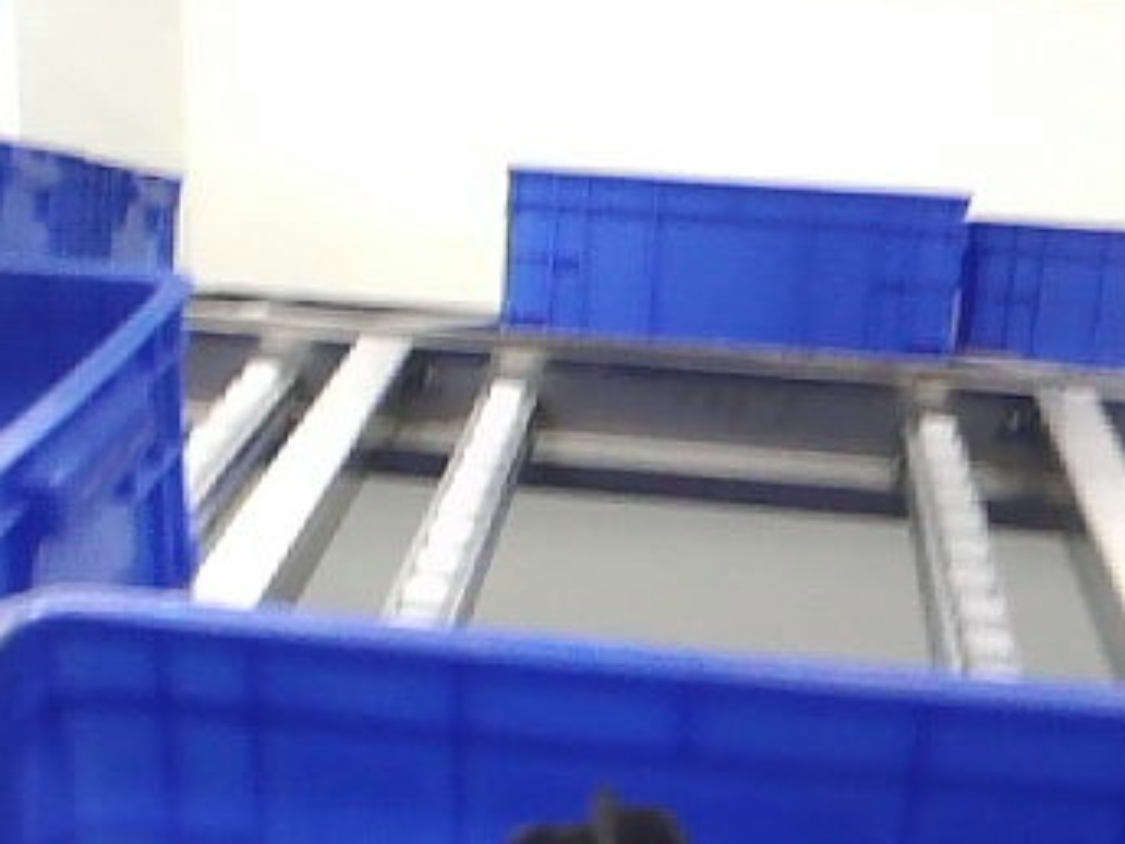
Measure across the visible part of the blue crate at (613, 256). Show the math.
Physical span ~ 41.9 cm
Edge pixels: (510, 249), (960, 278)
Span in the image = sqrt((960 - 510)**2 + (278 - 249)**2) = 451 px
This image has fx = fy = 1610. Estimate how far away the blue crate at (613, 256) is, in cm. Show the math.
Depth = focal length * physical span / span in the image = 1610 * 41.9 / 451 = 149.6 cm
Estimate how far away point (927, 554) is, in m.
0.976
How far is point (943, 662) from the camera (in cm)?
86.0
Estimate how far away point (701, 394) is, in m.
1.154
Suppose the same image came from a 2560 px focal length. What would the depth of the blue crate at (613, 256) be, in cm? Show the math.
Depth = focal length * physical span / span in the image = 2560 * 41.9 / 451 = 237.8 cm
